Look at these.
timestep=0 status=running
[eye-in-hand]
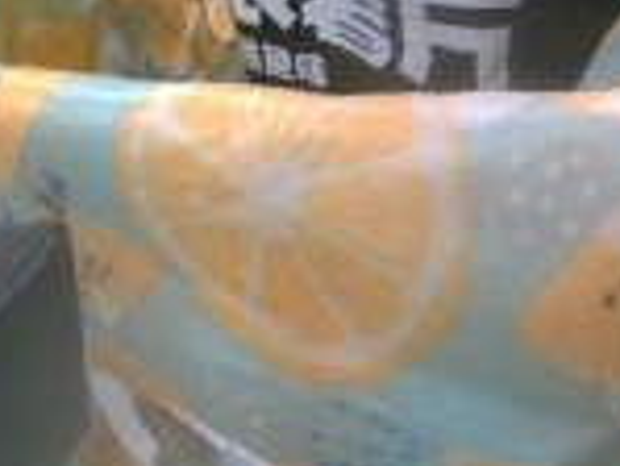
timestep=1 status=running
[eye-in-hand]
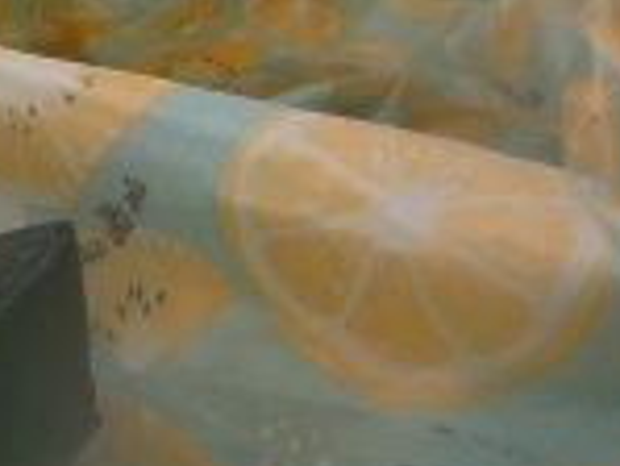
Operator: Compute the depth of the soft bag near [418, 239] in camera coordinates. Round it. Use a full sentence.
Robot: The distance between the camera and the soft bag near [418, 239] comes out to 9 cm.
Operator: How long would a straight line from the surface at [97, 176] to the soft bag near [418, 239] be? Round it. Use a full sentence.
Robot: The real-world distance between the surface at [97, 176] and the soft bag near [418, 239] is approximately 4 cm.
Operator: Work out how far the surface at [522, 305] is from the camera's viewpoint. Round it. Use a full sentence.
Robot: The distance between the camera and the surface at [522, 305] comes out to 9 cm.
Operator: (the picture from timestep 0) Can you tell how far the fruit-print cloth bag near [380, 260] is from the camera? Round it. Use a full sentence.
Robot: Seen from the camera, the fruit-print cloth bag near [380, 260] lies at a depth of 10 cm.
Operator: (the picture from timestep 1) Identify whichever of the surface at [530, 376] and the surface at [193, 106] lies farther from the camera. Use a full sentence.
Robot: Comparing the surface at [193, 106] and the surface at [530, 376], the more distant object is the surface at [193, 106].
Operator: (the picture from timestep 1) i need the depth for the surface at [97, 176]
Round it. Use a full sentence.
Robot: From where the picture was taken, the surface at [97, 176] is about 12 cm away.
